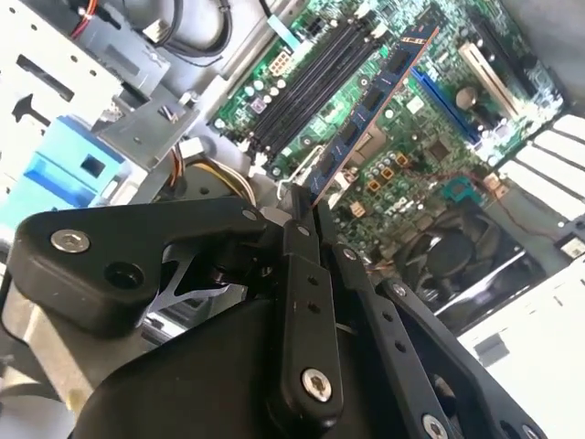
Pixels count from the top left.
<question>Estimate the true distance between the memory stick at (366, 111) and the point at (292, 54). Round it. Tell me briefly.</question>
<answer>0.19 metres or so.</answer>
<question>The memory stick at (366, 111) is how far from the camera? Round it. Tell me briefly.</question>
<answer>It's roughly 0.15 metres from the lens.</answer>
<question>Find the distance between the point at (440, 186) and the point at (397, 324). Round it. Tell me briefly.</question>
<answer>approx 0.33 metres</answer>
<question>Between the point at (532, 205) and the point at (99, 21), what's the distance? Round it. Tell me briefly.</question>
<answer>approx 0.38 metres</answer>
<question>Range to the point at (292, 54)? Round it. Tell me briefly.</question>
<answer>Its depth is about 0.31 metres.</answer>
